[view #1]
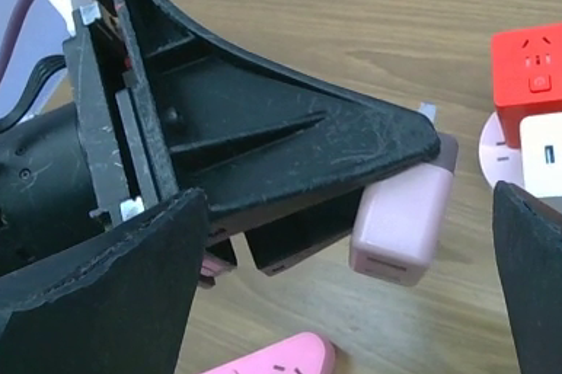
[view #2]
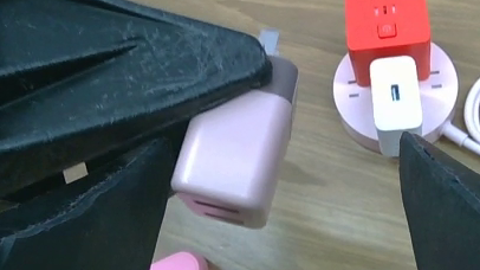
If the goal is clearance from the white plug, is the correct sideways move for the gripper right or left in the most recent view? left
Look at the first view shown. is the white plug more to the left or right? right
